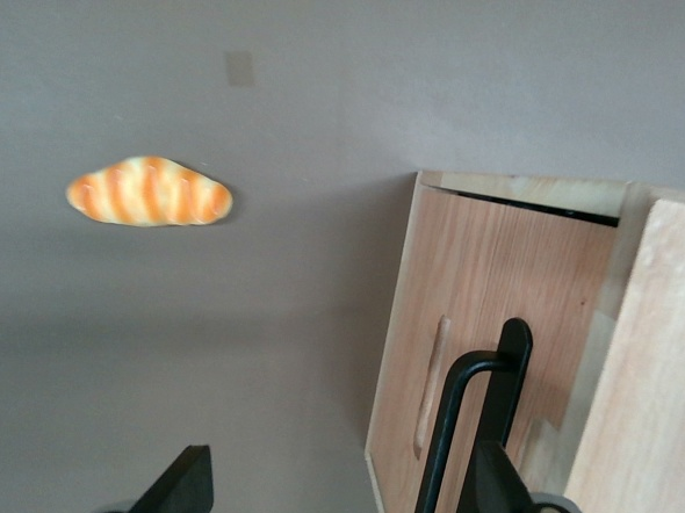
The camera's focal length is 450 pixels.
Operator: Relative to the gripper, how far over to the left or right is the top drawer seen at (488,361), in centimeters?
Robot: Roughly 7.2 centimeters right for the top drawer seen at (488,361).
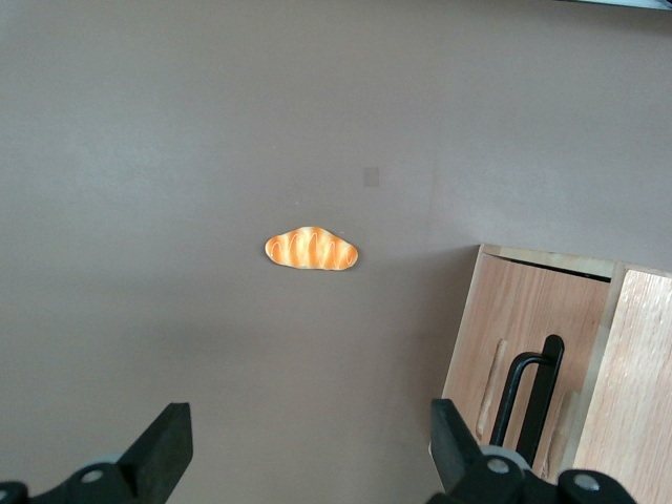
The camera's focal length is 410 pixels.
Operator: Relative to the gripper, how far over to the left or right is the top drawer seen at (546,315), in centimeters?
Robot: Roughly 21.5 centimeters right for the top drawer seen at (546,315).
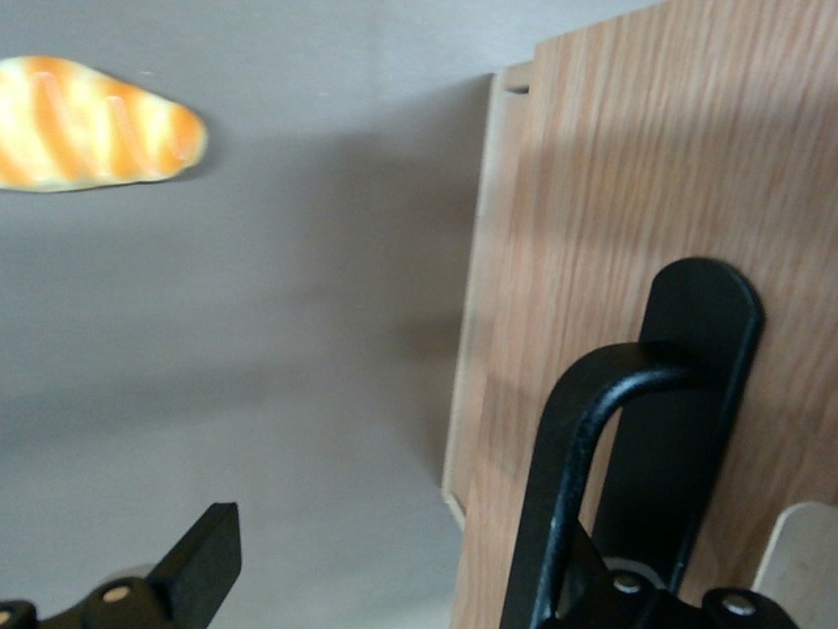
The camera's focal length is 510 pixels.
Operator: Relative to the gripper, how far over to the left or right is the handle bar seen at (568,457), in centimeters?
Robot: Roughly 4.6 centimeters right for the handle bar seen at (568,457).
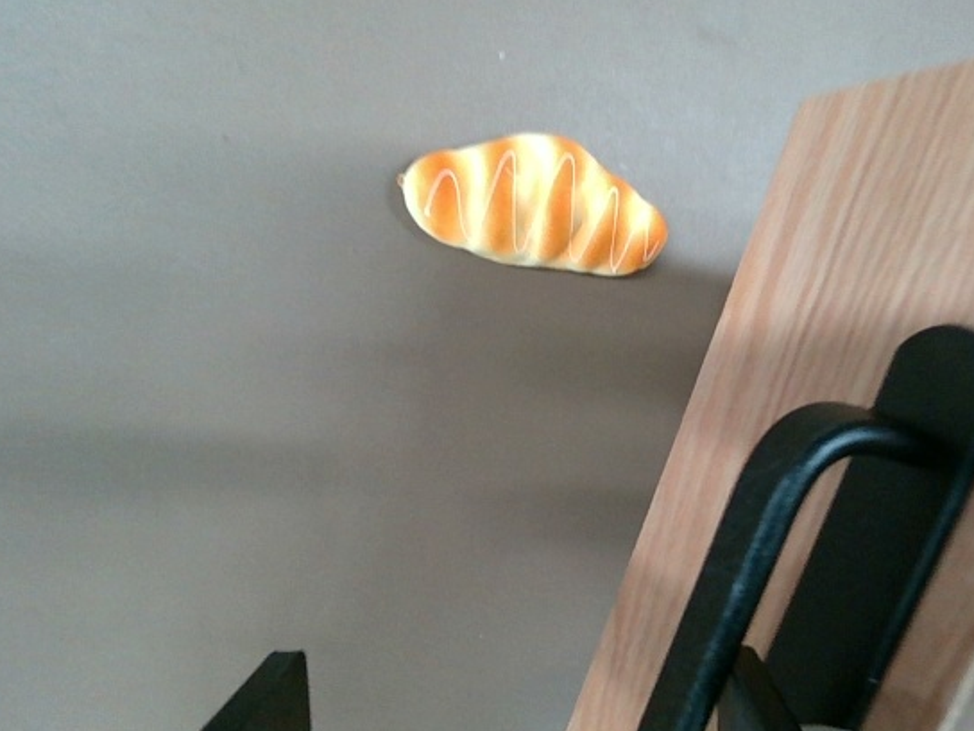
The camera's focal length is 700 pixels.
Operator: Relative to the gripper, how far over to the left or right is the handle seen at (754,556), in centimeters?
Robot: Roughly 4.8 centimeters right for the handle seen at (754,556).
